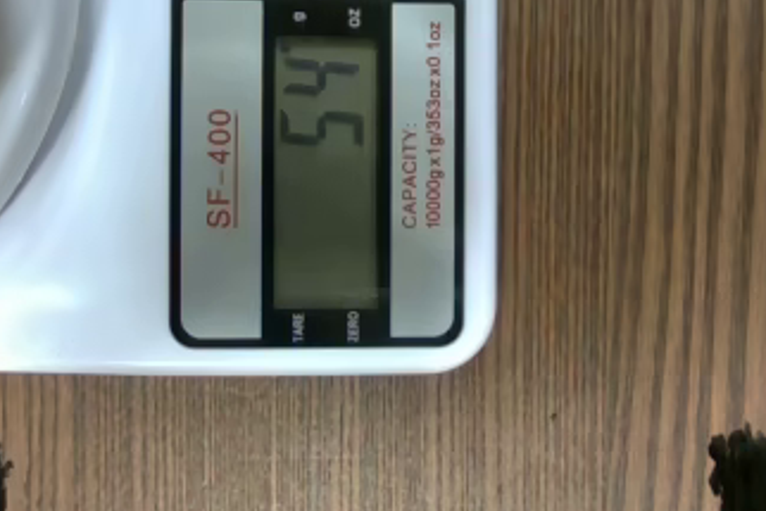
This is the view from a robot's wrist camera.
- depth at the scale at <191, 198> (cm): 15
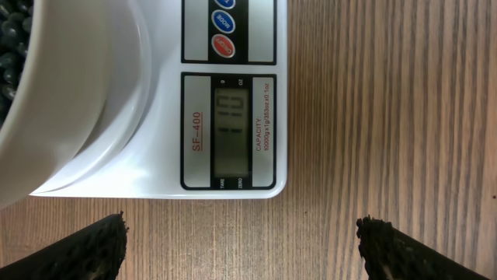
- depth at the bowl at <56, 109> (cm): 8
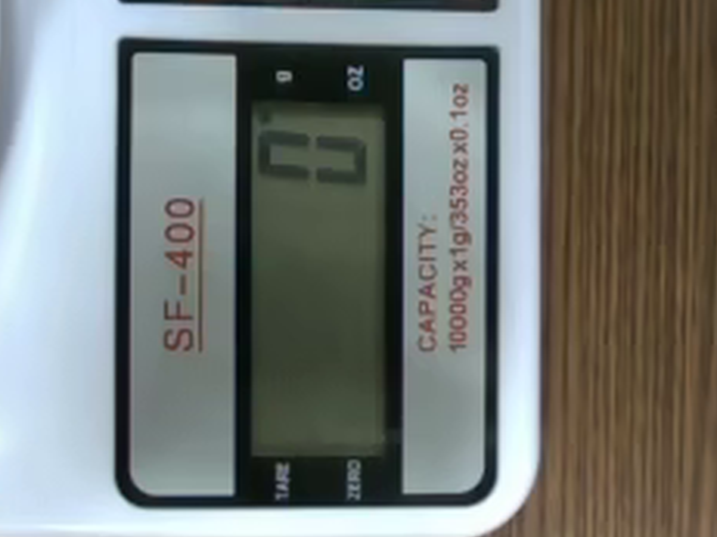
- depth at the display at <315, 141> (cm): 15
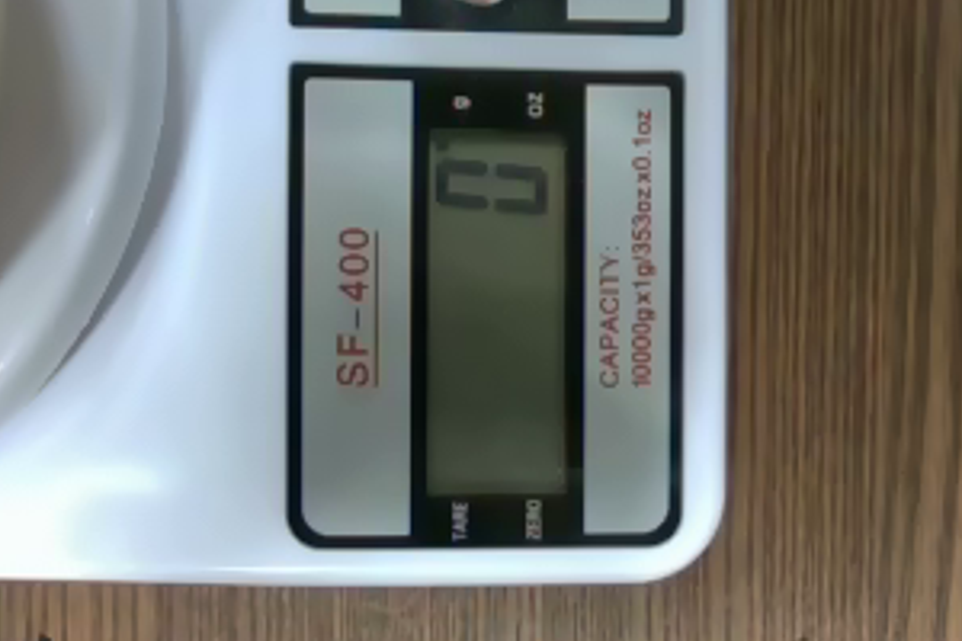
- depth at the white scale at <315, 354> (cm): 15
